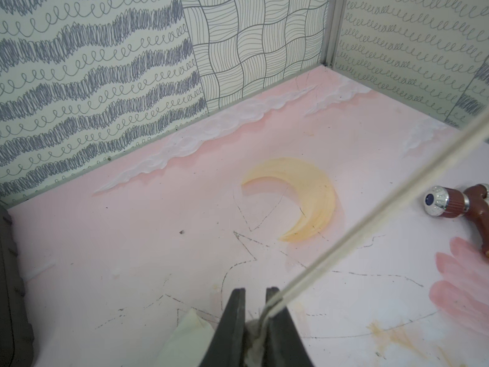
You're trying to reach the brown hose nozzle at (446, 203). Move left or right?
Right.
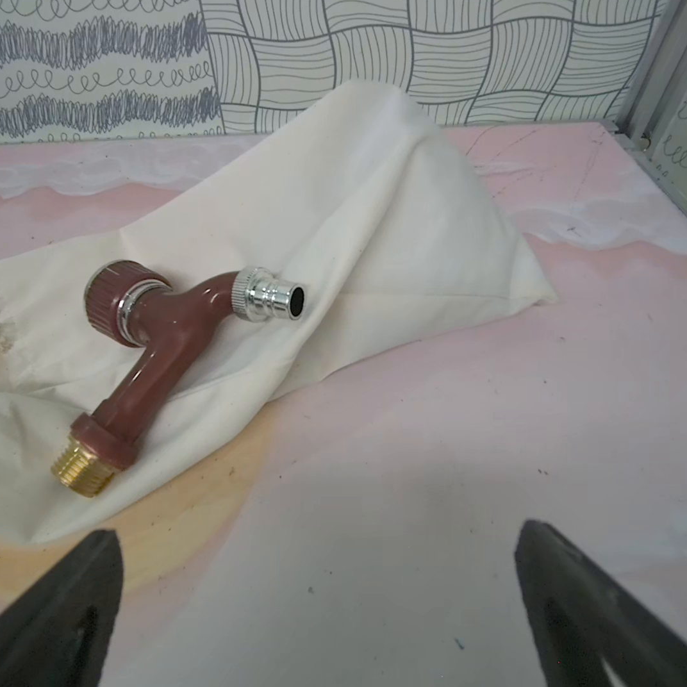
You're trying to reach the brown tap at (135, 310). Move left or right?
Left.
